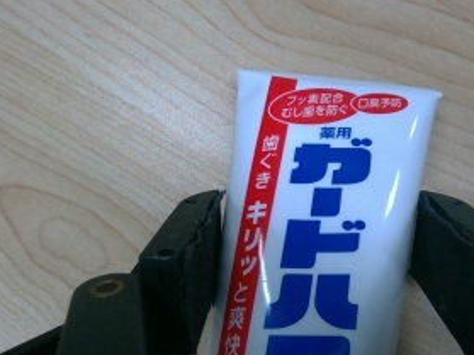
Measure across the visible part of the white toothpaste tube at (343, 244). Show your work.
Actual span ≈ 4.1 cm
Edges: (225, 231), (408, 252)
Span in pixels = √((408 - 225)² + (252 - 231)²) = 184 px
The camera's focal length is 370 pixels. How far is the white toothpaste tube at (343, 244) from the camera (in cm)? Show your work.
Distance from the camera = focal length · actual span / span in pixels = 370 · 4.1 / 184 = 8.2 cm
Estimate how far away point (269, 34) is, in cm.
12.5
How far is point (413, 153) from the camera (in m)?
0.09
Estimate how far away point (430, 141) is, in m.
0.12
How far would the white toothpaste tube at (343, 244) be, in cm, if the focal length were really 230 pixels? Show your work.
Distance from the camera = focal length · actual span / span in pixels = 230 · 4.1 / 184 = 5.1 cm
